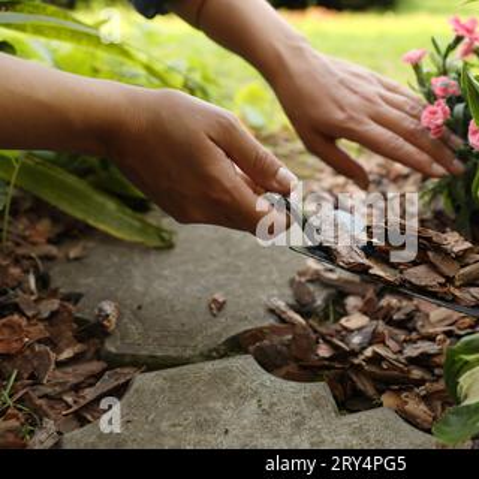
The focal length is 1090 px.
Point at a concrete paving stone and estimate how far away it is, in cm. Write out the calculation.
Position in the image: (243, 413)
Opposite edges: (66, 434), (431, 437)
Span in pixels = √((431 - 66)² + (437 - 434)²) = 365 px
Physical span ≈ 32.3 cm
Depth = focal length · physical span / span in pixels = 1090 · 32.3 / 365 = 96.5 cm
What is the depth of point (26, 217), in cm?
136.5
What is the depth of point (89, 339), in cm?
115.0
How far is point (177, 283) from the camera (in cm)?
123.4
